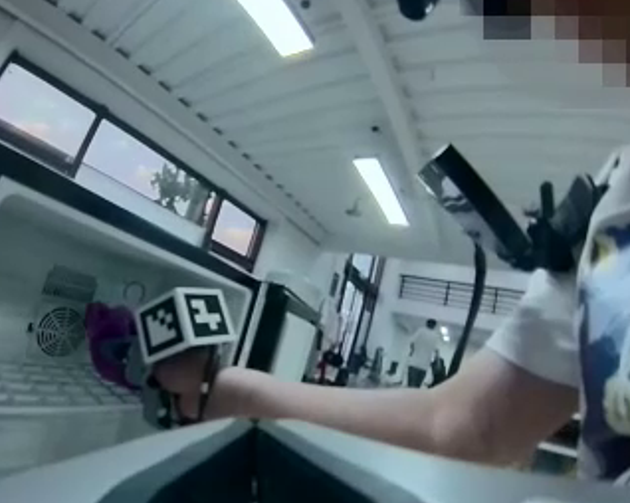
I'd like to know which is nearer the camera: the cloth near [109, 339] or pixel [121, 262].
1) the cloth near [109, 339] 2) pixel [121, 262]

1

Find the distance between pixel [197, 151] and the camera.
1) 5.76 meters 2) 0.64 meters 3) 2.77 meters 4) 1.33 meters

3

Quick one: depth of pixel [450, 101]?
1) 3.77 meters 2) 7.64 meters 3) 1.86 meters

3

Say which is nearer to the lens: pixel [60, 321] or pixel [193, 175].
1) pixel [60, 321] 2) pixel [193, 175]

1

